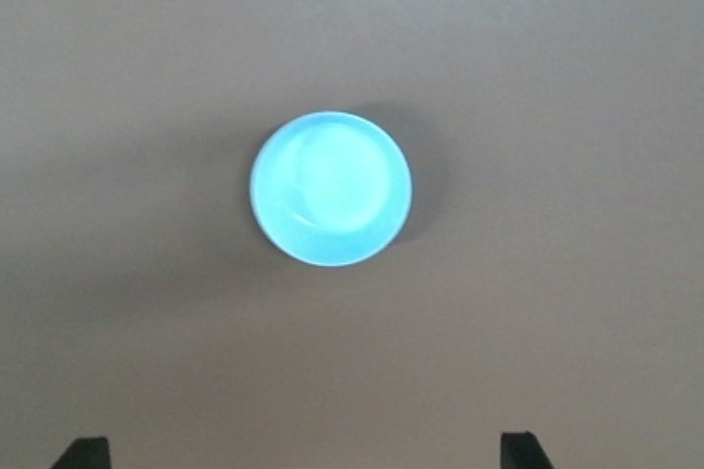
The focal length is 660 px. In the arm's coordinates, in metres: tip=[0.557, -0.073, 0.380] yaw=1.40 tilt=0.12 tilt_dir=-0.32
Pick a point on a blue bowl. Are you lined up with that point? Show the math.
Blue bowl: pixel (329, 173)
Spot straight below the gripper: (340, 170)
Offset right in the picture ~ -0.008 m
Offset up in the picture ~ -0.001 m
Picture right, in the arm's axes = (cos(yaw), sin(yaw)) = (cos(1.40), sin(1.40)) = (0.170, 0.985)
Picture up, in the arm's axes = (-sin(yaw), cos(yaw)) = (-0.985, 0.170)
Move = offset right * picture right + offset up * picture up = -0.008 * (0.170, 0.985) + (-0.001) * (-0.985, 0.170) = (0.000, -0.008) m
Target = tip + move = (0.557, -0.073) + (0.000, -0.008) = (0.557, -0.081) m
Distance to move = sqrt(0.000**2 + (-0.008)**2) = 0.008 m
Lined up (within 0.02 m)? 0.008 < 0.02, so yes
